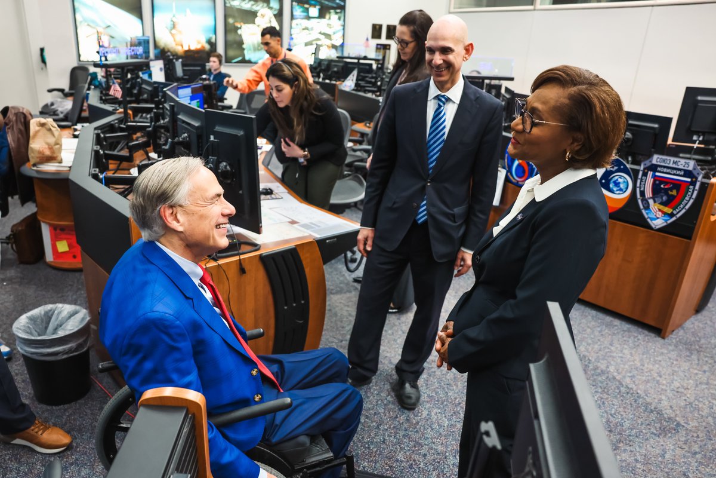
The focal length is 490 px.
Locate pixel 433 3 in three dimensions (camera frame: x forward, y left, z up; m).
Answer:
(9.98, -1.54, 4.78)

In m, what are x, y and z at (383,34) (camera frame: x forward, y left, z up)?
(10.27, -0.53, 4.28)

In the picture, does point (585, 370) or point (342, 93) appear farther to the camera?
point (342, 93)

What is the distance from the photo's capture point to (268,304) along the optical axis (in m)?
2.11

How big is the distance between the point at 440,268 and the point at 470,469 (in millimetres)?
1550

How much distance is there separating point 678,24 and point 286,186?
5.45 metres

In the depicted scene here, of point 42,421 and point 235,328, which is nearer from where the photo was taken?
point 235,328

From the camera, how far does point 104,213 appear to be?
1962 mm

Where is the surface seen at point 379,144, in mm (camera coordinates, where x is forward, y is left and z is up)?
(2068, -92, 396)

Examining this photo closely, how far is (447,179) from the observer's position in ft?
6.39

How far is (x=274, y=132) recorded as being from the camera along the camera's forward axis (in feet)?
10.7

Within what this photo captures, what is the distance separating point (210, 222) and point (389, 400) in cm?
141

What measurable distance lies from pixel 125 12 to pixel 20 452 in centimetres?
755

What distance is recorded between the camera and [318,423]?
1479mm

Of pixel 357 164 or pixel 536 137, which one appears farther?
pixel 357 164

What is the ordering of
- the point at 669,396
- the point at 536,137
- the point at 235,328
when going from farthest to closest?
the point at 669,396 → the point at 235,328 → the point at 536,137

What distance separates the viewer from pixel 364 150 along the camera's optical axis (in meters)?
4.87

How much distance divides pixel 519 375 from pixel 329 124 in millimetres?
2005

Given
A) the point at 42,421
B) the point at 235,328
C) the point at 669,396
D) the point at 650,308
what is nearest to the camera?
the point at 235,328

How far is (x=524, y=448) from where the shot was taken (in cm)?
54

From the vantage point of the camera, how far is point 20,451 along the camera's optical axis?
1933 mm

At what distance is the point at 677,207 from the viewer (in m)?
2.84

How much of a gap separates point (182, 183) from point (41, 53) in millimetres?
7429
